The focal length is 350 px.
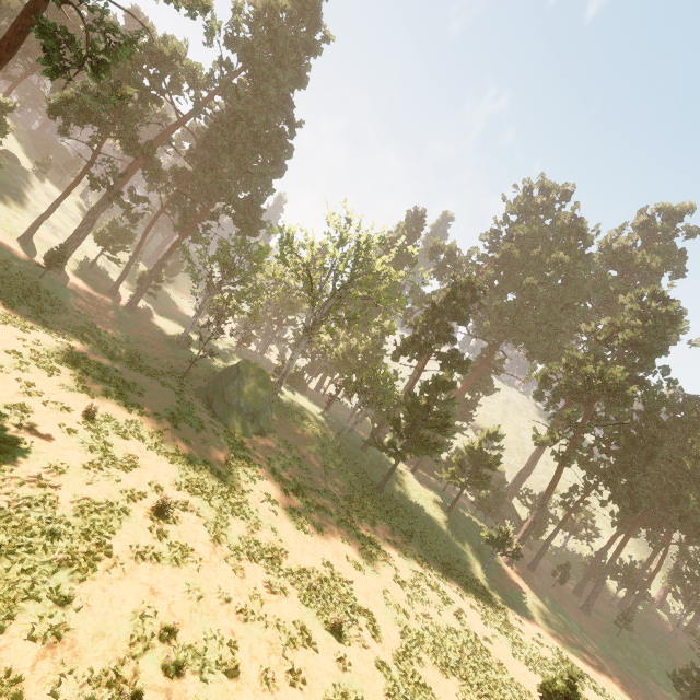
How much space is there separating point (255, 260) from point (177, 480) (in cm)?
2462

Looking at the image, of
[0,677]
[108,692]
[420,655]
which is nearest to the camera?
[0,677]

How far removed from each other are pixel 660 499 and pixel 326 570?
43.9m

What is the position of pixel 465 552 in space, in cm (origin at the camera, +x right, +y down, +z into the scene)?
(1155, 2031, 3503)

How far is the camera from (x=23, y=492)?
1112 cm

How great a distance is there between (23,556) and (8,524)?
121 cm

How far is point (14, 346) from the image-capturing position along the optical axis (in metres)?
18.4

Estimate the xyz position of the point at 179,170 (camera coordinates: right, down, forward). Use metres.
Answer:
(-19.91, -21.06, 40.97)

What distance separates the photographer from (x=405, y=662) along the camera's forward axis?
16.0 m

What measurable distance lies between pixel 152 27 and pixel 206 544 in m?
48.4

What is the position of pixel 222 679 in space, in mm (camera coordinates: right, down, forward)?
(-3612, 9348, 9922)

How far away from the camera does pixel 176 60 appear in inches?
1471

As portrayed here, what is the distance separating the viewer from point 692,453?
39188 millimetres

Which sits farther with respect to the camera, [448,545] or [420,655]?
[448,545]

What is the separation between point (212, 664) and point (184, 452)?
38.3 feet

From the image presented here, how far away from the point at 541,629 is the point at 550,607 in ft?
25.8

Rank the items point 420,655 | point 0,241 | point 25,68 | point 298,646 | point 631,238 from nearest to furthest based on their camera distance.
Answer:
point 298,646 < point 420,655 < point 0,241 < point 25,68 < point 631,238

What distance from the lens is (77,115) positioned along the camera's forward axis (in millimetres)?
31688

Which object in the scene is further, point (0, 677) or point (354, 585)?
point (354, 585)

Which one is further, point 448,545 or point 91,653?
point 448,545

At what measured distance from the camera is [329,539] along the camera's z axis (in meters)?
22.5

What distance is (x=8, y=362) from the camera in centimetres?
1673

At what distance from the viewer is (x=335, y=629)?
49.5 ft
